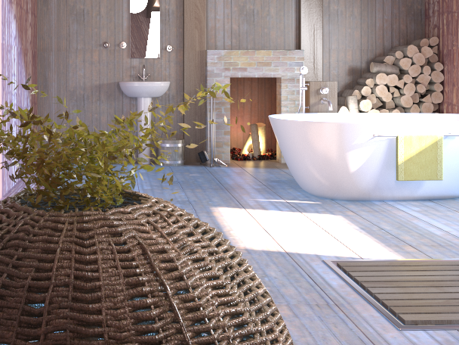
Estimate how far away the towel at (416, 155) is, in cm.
518.0
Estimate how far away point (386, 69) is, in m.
7.497
